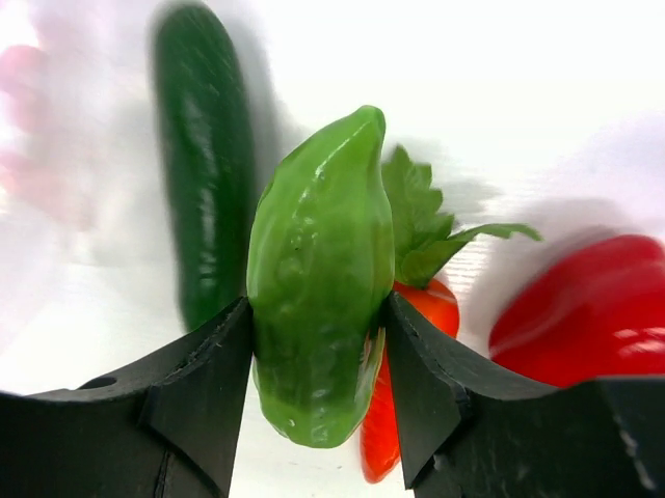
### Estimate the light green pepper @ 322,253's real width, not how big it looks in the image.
about 0.047 meters

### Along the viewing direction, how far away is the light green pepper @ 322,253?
about 0.117 meters

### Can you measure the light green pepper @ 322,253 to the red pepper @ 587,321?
about 0.118 meters

